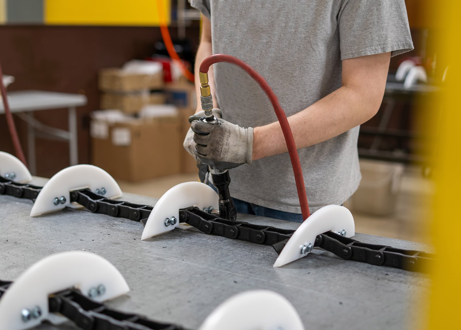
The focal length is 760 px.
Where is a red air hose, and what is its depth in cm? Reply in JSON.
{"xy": [281, 120], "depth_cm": 132.8}
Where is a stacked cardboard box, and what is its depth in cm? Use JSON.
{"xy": [136, 145], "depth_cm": 414.5}
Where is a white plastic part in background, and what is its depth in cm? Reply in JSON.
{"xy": [71, 184], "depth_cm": 154.4}
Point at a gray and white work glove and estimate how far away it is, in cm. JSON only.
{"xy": [222, 144], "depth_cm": 136.3}
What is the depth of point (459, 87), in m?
0.790
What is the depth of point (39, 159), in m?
4.220
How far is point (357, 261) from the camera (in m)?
1.298
